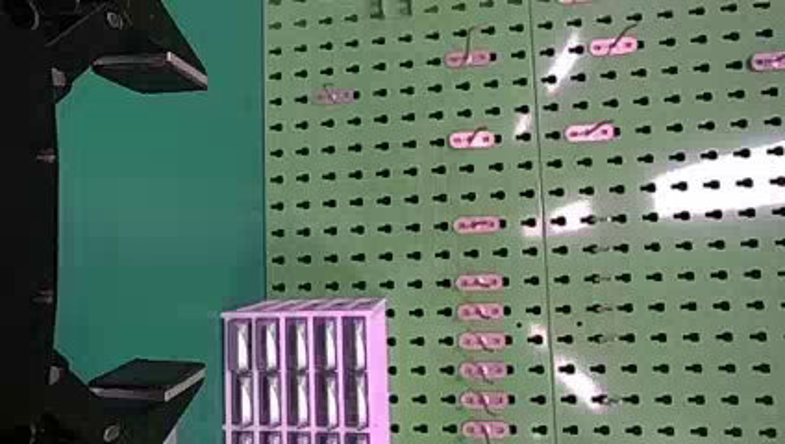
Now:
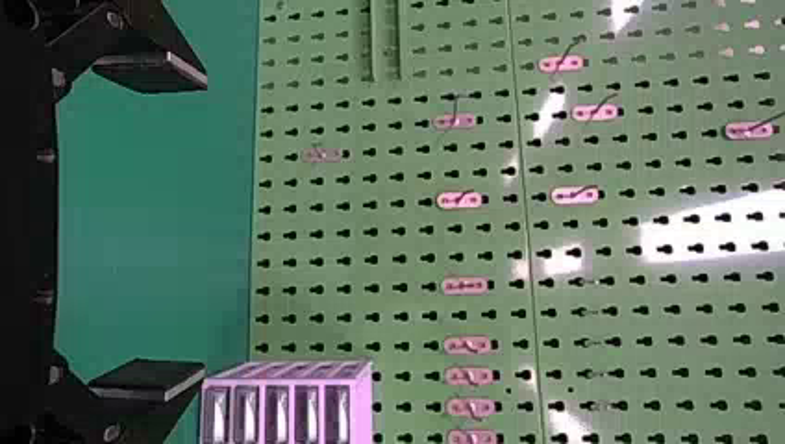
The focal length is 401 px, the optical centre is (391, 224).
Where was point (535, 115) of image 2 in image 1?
[551, 50]
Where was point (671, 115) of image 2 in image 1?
[694, 47]
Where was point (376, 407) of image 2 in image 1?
[391, 342]
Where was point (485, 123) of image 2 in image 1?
[499, 59]
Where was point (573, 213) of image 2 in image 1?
[587, 151]
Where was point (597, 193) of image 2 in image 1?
[612, 130]
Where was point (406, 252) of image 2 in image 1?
[418, 193]
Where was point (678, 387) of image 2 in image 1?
[686, 319]
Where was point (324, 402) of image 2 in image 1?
[342, 331]
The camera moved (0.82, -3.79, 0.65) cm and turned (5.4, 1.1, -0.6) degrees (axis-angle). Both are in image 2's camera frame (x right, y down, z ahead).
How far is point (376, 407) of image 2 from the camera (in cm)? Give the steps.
Match in image 1: (391, 342)
Lens distortion: small
Corrected for the turn = (391, 342) rotated by (-5.4, -1.1, 0.6) degrees = (382, 384)
Disparity in y = 384 - 407 = -23 px
Pixels from centre = 384 - 224 = 160 px
Depth = (focal length · move down - pixels from centre · move ahead) / disparity = (401 · (-3.79) - 160 · 0.65) / (-23) = (-1519.79 - 104) / (-23) = -1623.79 / (-23) = 70.6 cm
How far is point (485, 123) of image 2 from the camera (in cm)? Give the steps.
Match in image 1: (499, 59)
Lens distortion: small
Corrected for the turn = (499, 59) rotated by (-5.4, -1.1, 0.6) degrees = (489, 103)
Disparity in y = 103 - 123 = -20 px
Pixels from centre = 103 - 224 = -121 px
Depth = (focal length · move down - pixels from centre · move ahead) / disparity = (401 · (-3.79) - (-121) · 0.65) / (-20) = (-1519.79 - (-78.65)) / (-20) = -1441.14 / (-20) = 72.1 cm
